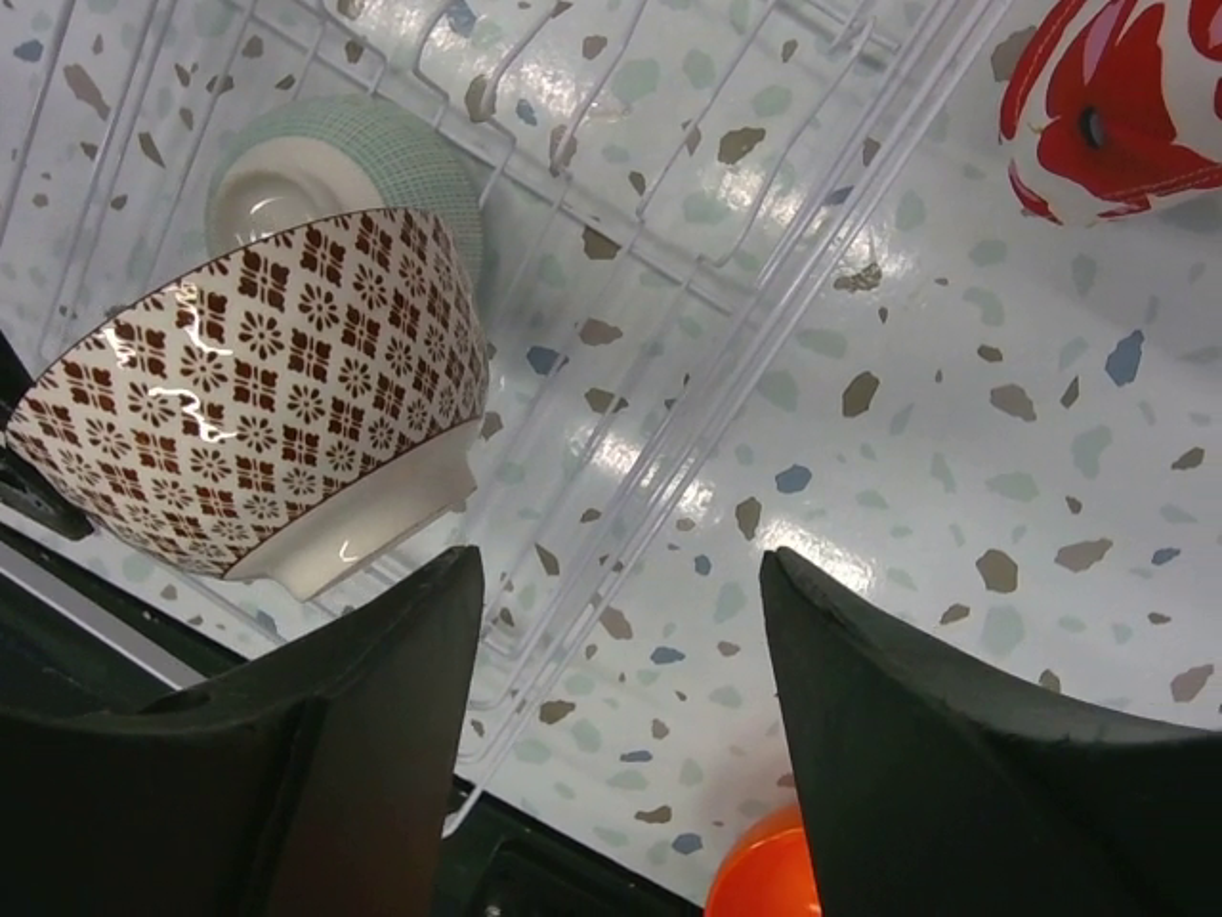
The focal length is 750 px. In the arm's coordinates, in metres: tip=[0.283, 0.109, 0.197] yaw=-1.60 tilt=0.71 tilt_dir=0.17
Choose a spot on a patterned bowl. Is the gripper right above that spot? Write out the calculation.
Patterned bowl: at (270, 419)
Where the gripper would land: (696, 432)
Offset right in the image ≈ -0.069 m
Offset up in the image ≈ 0.028 m
Image right, in the arm's axes = (cos(yaw), sin(yaw)) = (cos(-1.60), sin(-1.60)) = (-0.029, -1.000)
Image up, in the arm's axes = (-sin(yaw), cos(yaw)) = (1.000, -0.029)
Move = offset right · image right + offset up · image up = -0.069 · (-0.029, -1.000) + 0.028 · (1.000, -0.029) = (0.030, 0.068) m
Goal = tip + move = (0.283, 0.109) + (0.030, 0.068) = (0.313, 0.177) m
Length of the move = √(0.030² + 0.068²) = 0.074 m
Lined up (within 0.02 m)? 0.074 ≥ 0.02, so no
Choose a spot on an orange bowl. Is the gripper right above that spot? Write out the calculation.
Orange bowl: at (766, 877)
Where the gripper would land: (696, 432)
Offset right in the image ≈ 0.038 m
Offset up in the image ≈ -0.205 m
Image right, in the arm's axes = (cos(yaw), sin(yaw)) = (cos(-1.60), sin(-1.60)) = (-0.029, -1.000)
Image up, in the arm's axes = (-sin(yaw), cos(yaw)) = (1.000, -0.029)
Move = offset right · image right + offset up · image up = 0.038 · (-0.029, -1.000) + (-0.205) · (1.000, -0.029) = (-0.206, -0.032) m
Goal = tip + move = (0.283, 0.109) + (-0.206, -0.032) = (0.077, 0.077) m
Length of the move = √((-0.206)² + (-0.032)²) = 0.208 m
Lined up (within 0.02 m)? 0.208 ≥ 0.02, so no
